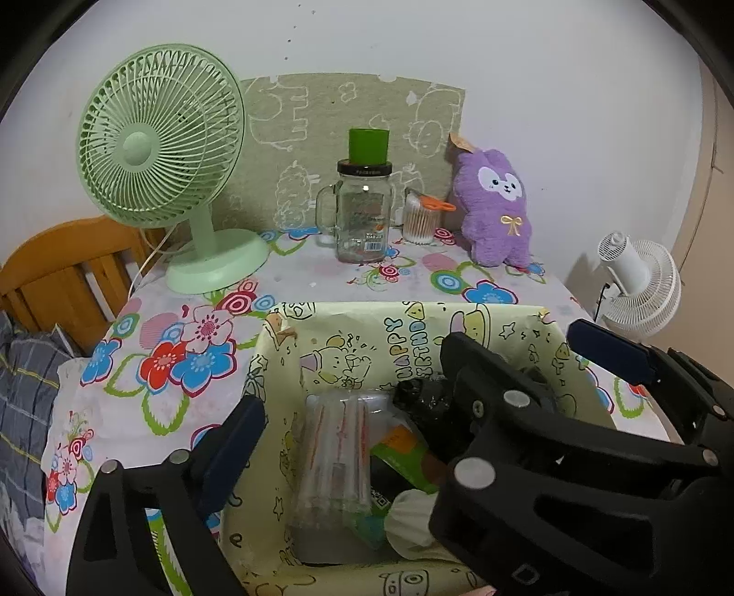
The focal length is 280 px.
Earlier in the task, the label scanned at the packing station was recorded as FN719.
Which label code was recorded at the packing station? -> The code was FN719.
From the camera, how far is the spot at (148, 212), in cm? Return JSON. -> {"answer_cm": 22.0}
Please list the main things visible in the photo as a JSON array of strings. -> ["green fan", "white fan", "glass jar with a handle", "small clear container with an orange top", "purple plush toy", "patterned box with items inside", "floral tablecloth", "wooden chair", "black gripper"]
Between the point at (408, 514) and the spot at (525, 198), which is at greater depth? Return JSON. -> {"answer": "spot at (525, 198)"}
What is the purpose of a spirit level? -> A spirit level shows whether a surface is perfectly horizontal or vertical.
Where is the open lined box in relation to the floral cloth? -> The open lined box is on top of the floral cloth.
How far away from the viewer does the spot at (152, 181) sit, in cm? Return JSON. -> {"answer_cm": 19.4}
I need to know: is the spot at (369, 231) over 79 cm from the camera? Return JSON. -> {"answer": false}
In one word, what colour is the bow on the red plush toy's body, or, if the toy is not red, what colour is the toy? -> Purple
